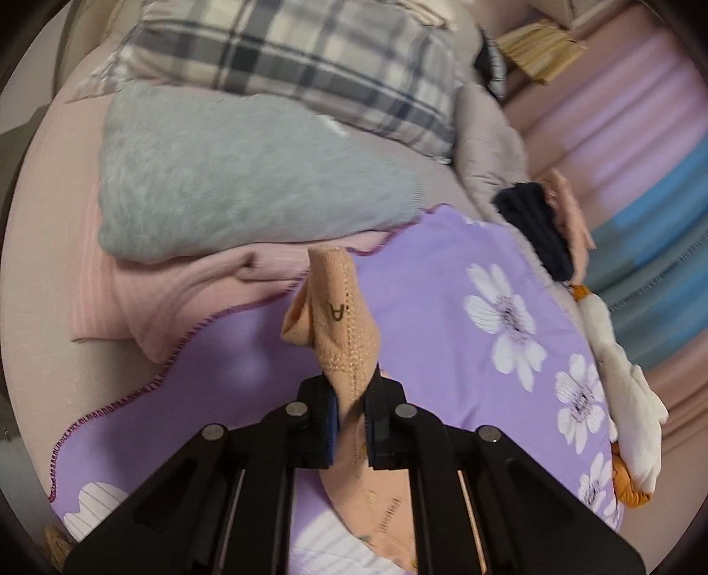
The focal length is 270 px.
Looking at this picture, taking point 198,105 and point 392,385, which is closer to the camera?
point 392,385

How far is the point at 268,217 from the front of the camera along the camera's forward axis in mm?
122

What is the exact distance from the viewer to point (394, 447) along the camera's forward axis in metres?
0.07

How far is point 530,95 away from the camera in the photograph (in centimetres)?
89.3

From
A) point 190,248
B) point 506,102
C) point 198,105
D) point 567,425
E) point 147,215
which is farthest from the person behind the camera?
point 506,102

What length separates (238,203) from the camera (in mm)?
109

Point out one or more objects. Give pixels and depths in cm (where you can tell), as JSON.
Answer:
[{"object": "grey sweater", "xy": [230, 177], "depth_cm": 10.4}, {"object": "blanket", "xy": [443, 310], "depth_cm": 28.2}, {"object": "orange garment", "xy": [341, 319], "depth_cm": 9.0}, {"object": "pink cloth", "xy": [177, 292], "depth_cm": 10.6}, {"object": "plaid pillow", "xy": [288, 58]}]

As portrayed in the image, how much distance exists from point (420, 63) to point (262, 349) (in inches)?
19.96

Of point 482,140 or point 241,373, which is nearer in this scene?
point 241,373

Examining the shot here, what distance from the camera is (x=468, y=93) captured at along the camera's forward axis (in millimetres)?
514

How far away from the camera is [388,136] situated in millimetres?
462

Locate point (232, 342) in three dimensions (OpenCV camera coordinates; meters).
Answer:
(-0.062, 0.027, 0.127)

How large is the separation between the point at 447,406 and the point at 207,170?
0.24m

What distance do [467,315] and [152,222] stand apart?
321mm

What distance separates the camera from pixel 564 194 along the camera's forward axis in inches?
17.83

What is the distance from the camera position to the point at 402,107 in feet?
1.28

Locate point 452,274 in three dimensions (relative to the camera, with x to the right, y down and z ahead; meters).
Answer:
(0.125, -0.018, 0.335)

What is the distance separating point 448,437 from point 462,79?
2.611ft
